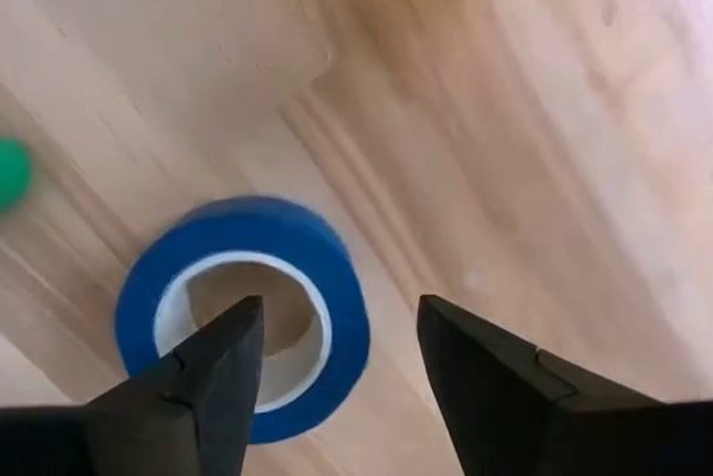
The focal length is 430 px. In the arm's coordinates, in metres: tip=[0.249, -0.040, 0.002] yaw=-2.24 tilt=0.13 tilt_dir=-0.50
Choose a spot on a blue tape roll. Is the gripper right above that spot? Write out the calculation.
Blue tape roll: pixel (341, 317)
Where the gripper would land: (349, 310)
Offset right in the picture ≈ -0.002 m
Offset up in the picture ≈ 0.001 m
Picture right, in the arm's axes = (cos(yaw), sin(yaw)) = (cos(-2.24), sin(-2.24)) = (-0.620, -0.784)
Picture up, in the arm's axes = (-sin(yaw), cos(yaw)) = (0.784, -0.620)
Move = offset right × picture right + offset up × picture up = -0.002 × (-0.620, -0.784) + 0.001 × (0.784, -0.620) = (0.002, 0.001) m
New position = tip + move = (0.249, -0.040) + (0.002, 0.001) = (0.251, -0.039) m
Distance to move = √(0.002² + 0.001²) = 0.002 m
Lined up (within 0.02 m)? 0.002 < 0.02, so yes
